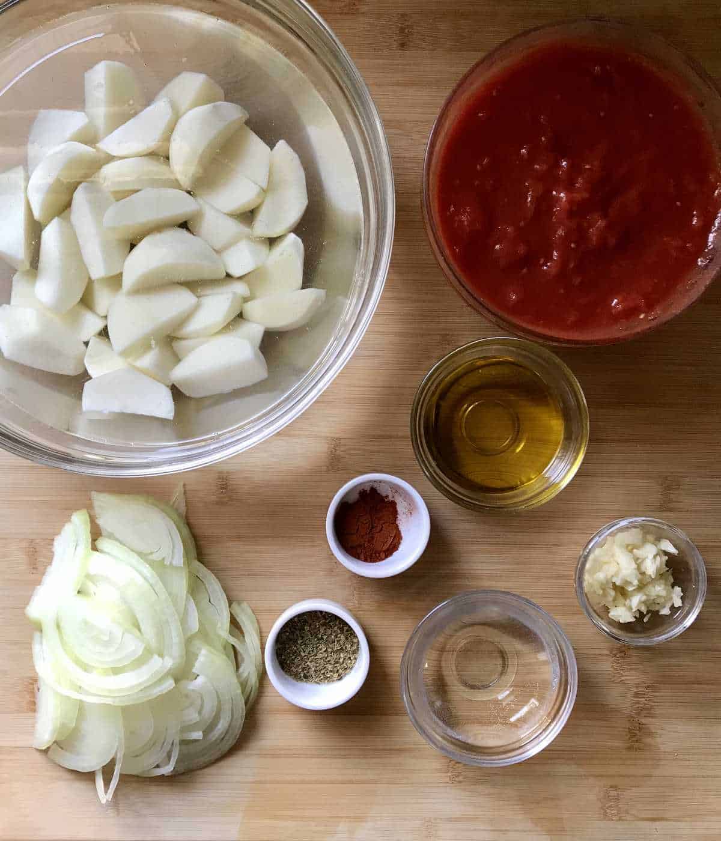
The breadth of the clear glass bowl of water located at (x=488, y=679) is about 3.8 inches.
The breadth of the small white bowl of paprika located at (x=378, y=525) is about 2.2 inches.
The breadth of the sliced onion located at (x=138, y=647) is about 4.8 inches.
The breadth of the small glass bowl of olive oil located at (x=500, y=425) is about 3.7 inches.
The breadth of the small glass bowl of minced garlic located at (x=641, y=581) is about 2.8 inches.
The depth at the sliced onion located at (x=138, y=647) is 23.3 inches.
